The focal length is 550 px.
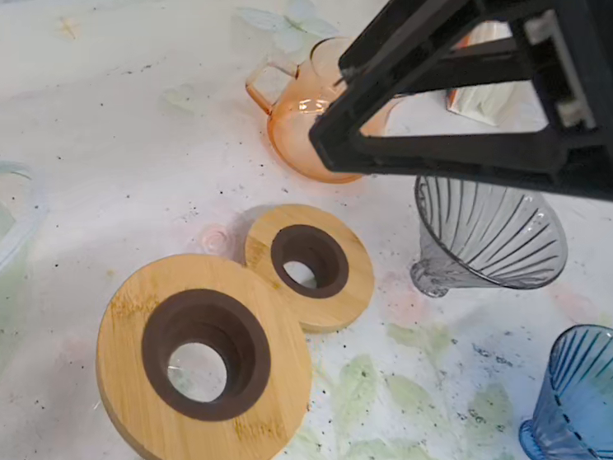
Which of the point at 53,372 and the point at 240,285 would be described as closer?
the point at 240,285

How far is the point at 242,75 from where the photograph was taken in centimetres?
55.8

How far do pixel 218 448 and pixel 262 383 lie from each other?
0.115 ft

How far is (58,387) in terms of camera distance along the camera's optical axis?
1.086ft

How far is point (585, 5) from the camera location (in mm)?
127

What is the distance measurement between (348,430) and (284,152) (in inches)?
8.96

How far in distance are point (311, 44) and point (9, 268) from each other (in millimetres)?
403

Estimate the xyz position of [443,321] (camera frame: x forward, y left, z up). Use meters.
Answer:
(0.475, -0.101, -0.067)

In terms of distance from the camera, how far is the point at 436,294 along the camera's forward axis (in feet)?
1.587

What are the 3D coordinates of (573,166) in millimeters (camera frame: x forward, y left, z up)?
(152, -62, 14)

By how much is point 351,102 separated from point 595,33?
0.060 metres

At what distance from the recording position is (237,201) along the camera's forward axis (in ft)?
1.536

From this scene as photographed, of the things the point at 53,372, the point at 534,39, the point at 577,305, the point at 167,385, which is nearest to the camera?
the point at 534,39

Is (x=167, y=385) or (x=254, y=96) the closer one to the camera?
(x=167, y=385)

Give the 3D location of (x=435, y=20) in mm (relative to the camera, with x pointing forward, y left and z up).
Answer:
(145, -29, 48)

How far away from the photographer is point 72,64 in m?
0.488

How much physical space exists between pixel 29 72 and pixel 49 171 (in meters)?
0.112

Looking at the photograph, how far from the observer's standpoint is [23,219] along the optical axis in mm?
384

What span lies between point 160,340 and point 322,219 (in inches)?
8.83

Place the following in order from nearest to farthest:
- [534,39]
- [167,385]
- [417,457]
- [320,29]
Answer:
[534,39] < [167,385] < [417,457] < [320,29]

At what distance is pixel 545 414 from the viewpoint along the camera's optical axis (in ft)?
1.273

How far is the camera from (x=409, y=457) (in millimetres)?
398

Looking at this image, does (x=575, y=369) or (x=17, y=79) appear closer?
(x=575, y=369)
